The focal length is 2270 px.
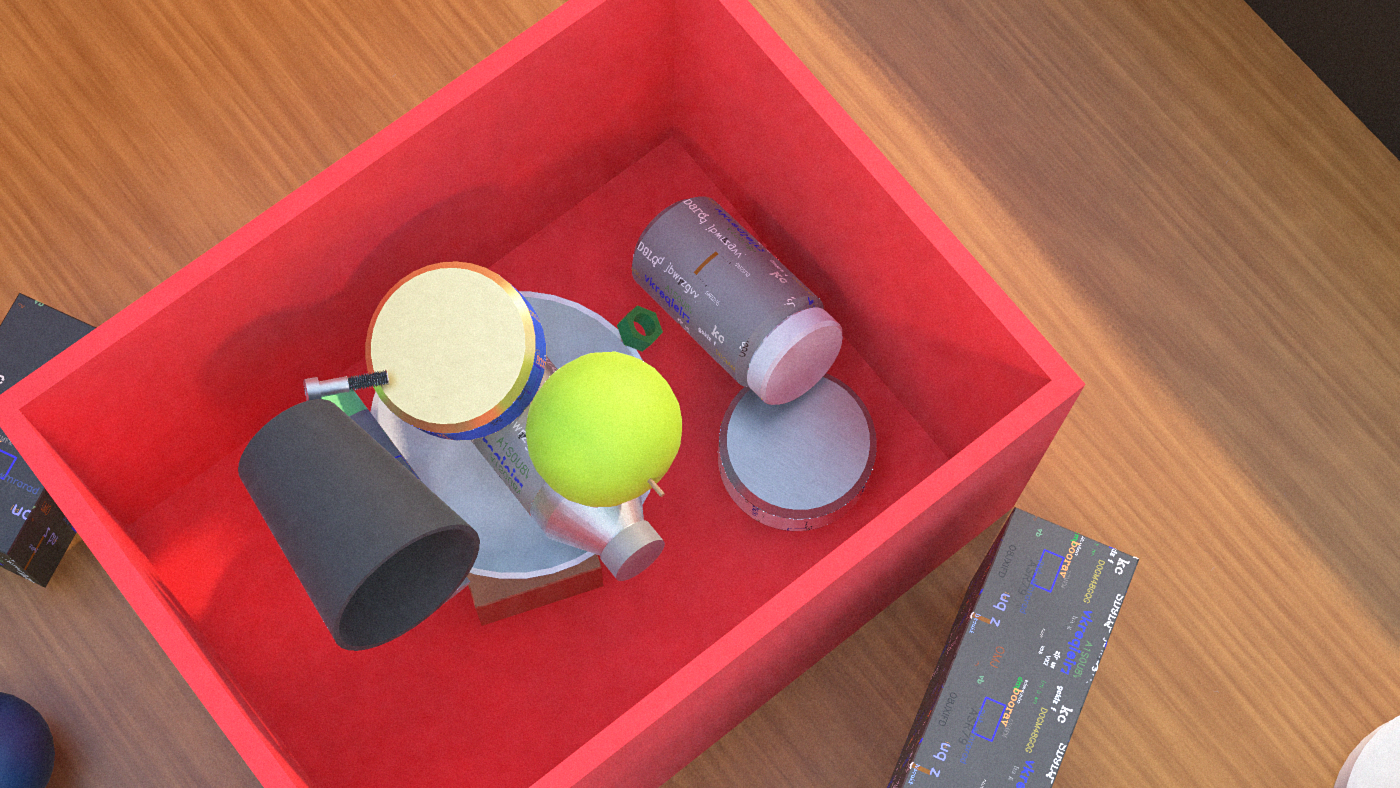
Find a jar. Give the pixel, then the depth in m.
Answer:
(736, 300), 1.184 m

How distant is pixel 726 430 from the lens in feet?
4.000

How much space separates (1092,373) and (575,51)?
0.358 metres

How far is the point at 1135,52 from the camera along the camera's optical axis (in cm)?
133.4

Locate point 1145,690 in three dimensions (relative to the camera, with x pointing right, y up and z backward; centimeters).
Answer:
(23.9, -15.9, -121.8)

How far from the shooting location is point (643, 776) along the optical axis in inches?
43.97

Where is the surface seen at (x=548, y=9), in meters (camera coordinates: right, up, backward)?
(-0.089, 0.226, -1.335)

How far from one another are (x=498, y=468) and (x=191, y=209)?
0.925ft

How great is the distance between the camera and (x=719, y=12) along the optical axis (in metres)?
1.105

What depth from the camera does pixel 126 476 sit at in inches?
46.20

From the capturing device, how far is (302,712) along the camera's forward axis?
1203mm

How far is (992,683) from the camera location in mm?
1055

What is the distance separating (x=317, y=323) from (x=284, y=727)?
21.5 cm

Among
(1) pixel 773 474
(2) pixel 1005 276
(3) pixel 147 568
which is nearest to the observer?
(3) pixel 147 568

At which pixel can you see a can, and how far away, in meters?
(456, 351), 1.101 meters

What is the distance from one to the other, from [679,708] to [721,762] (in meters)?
0.204

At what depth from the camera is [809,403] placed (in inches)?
48.19

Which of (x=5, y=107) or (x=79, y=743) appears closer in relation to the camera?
(x=79, y=743)

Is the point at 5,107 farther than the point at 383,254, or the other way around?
the point at 5,107
